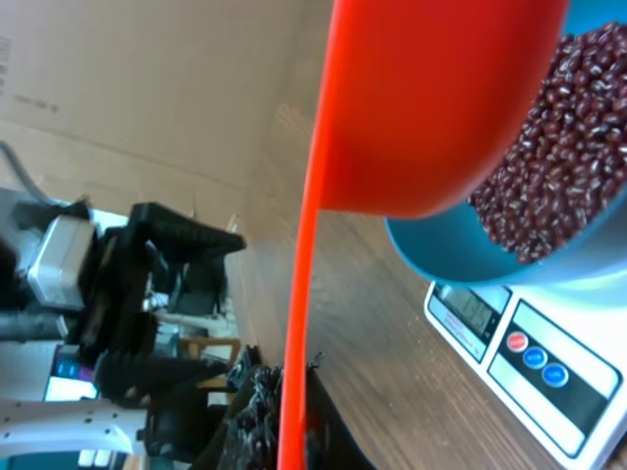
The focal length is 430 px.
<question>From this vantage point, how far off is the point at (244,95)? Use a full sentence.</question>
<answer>The range from the camera to the point at (244,95) is 93 cm.</answer>
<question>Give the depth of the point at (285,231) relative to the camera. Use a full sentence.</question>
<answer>The z-distance from the camera to the point at (285,231) is 72 cm.</answer>
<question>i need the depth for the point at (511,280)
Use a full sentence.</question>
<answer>The point at (511,280) lies at roughly 16 cm from the camera.</answer>
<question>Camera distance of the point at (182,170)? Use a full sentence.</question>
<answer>From the lens, the point at (182,170) is about 99 cm away.</answer>
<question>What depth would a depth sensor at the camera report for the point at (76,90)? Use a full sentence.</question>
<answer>The camera's distance to the point at (76,90) comes out to 83 cm.</answer>
